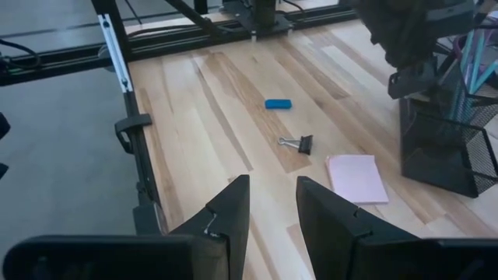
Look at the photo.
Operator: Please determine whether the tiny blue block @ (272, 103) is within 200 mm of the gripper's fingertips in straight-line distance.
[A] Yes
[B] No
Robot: [B]
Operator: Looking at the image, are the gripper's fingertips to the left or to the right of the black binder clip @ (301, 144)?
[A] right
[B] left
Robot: [B]
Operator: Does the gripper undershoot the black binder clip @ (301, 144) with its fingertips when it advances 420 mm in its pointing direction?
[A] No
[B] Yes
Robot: [A]
